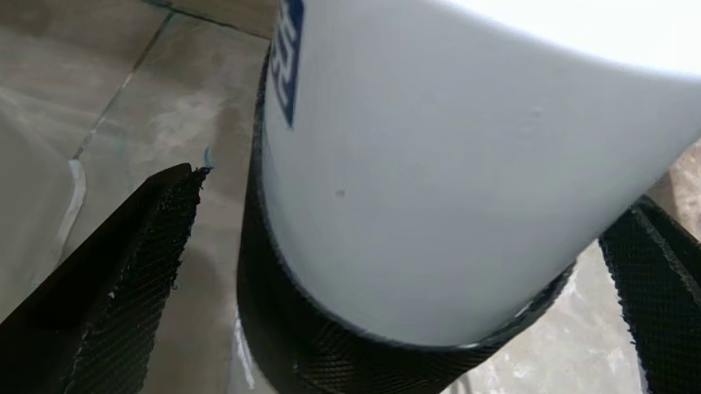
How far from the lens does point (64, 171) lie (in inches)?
10.92

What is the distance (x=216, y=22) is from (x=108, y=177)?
0.153m

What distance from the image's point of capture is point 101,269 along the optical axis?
86 mm

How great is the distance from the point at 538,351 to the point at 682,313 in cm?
22.6

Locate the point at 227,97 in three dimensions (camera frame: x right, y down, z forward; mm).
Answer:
(-82, -67, 351)

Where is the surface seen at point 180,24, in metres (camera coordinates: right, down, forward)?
(-0.122, -0.124, 0.377)

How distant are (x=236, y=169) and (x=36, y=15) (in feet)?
0.590

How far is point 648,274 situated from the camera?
0.311ft

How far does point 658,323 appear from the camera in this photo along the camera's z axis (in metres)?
0.091

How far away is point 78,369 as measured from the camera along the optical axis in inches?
2.76

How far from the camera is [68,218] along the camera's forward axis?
276 millimetres

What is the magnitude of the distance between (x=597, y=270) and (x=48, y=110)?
0.357m

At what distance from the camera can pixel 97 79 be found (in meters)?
0.334

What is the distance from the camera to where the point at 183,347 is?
10.05 inches

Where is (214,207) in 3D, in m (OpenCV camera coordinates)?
(-0.079, 0.006, 0.303)

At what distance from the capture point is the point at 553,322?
30.7 cm

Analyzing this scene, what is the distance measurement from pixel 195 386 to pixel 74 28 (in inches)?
10.09

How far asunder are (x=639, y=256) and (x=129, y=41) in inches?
13.87
